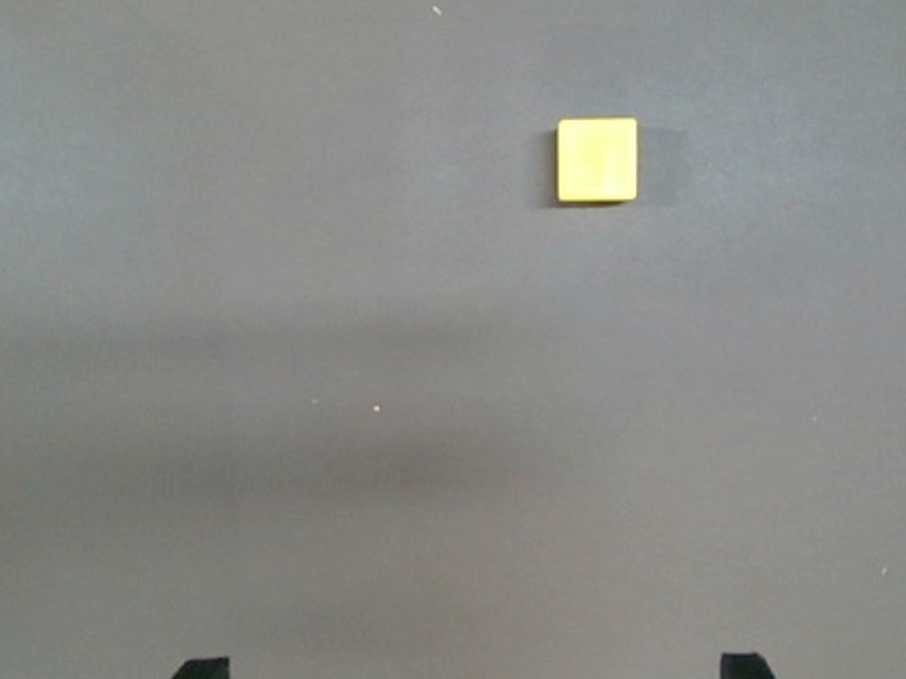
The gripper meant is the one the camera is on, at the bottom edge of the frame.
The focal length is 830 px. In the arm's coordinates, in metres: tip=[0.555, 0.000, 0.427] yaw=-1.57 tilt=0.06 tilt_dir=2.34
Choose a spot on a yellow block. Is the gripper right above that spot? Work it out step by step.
Yellow block: at (596, 151)
Spot straight below the gripper: (536, 359)
Gap right in the picture ≈ 0.041 m
Gap up in the picture ≈ 0.140 m
Picture right, in the arm's axes = (cos(yaw), sin(yaw)) = (cos(-1.57), sin(-1.57)) = (0.001, -1.000)
Picture up, in the arm's axes = (-sin(yaw), cos(yaw)) = (1.000, 0.001)
Move = gap right * picture right + gap up * picture up = 0.041 * (0.001, -1.000) + 0.140 * (1.000, 0.001) = (0.140, -0.041) m
New position = tip + move = (0.555, 0.000) + (0.140, -0.041) = (0.695, -0.041) m
Length of the move = sqrt(0.140^2 + (-0.041)^2) = 0.146 m
Lined up (within 0.02 m)? 0.146 >= 0.02, so no
